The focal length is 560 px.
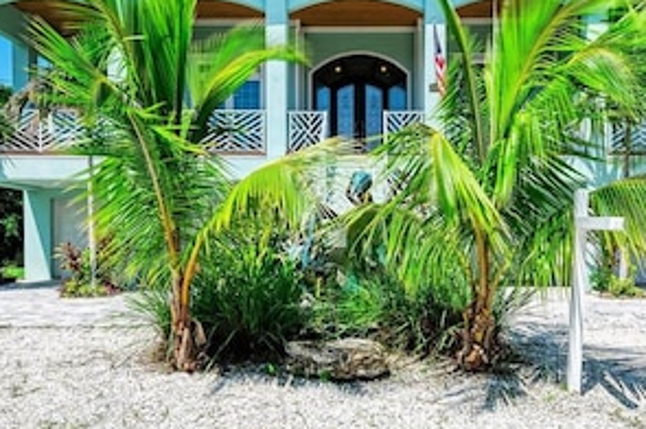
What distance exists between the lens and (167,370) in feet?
17.4

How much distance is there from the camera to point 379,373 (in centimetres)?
506

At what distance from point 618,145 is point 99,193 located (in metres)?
8.68

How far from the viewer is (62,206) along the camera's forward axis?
1354cm

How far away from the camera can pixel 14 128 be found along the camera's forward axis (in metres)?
10.8

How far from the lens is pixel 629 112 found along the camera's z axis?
4.31m

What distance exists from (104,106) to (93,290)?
20.8ft

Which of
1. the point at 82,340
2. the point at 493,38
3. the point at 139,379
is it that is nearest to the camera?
the point at 493,38

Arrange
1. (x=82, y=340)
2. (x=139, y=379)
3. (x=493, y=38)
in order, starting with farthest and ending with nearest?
(x=82, y=340) → (x=139, y=379) → (x=493, y=38)

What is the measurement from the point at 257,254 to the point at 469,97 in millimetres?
2443

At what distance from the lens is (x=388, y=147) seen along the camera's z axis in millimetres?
4565

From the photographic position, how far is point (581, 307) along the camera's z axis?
4.69 metres

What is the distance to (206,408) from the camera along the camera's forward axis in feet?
14.8

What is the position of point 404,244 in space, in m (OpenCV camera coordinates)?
(0.65, 0.20, 4.46)

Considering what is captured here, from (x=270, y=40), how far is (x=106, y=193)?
6553 millimetres

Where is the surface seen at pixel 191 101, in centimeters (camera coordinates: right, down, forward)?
(-117, -104, 504)

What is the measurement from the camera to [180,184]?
4.87m

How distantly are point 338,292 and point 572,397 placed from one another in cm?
249

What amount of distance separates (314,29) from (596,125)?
9.96m

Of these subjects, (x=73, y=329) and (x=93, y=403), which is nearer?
(x=93, y=403)

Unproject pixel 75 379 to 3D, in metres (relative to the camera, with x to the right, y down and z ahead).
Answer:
(-2.18, 1.42, 5.36)

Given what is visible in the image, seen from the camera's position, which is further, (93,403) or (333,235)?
(333,235)

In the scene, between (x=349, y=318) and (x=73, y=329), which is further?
(x=73, y=329)
